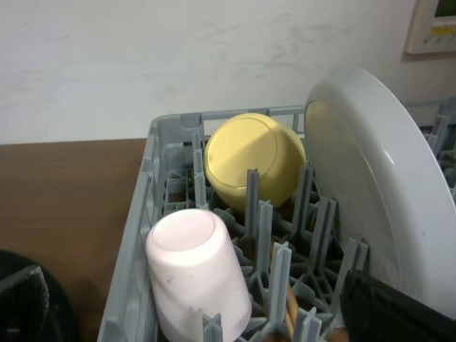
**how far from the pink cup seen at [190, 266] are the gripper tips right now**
around 10.3 centimeters

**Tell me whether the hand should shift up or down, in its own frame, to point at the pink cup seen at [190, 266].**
down

